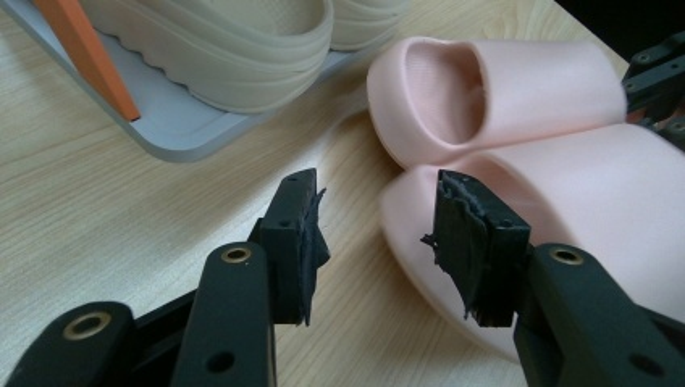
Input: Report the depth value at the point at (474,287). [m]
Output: 0.082 m
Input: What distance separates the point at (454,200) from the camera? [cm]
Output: 9.4 cm
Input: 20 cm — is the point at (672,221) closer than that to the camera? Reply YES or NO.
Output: YES
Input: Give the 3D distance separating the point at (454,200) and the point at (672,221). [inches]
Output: 4.3 in
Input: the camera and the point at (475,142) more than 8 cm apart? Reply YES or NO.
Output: YES
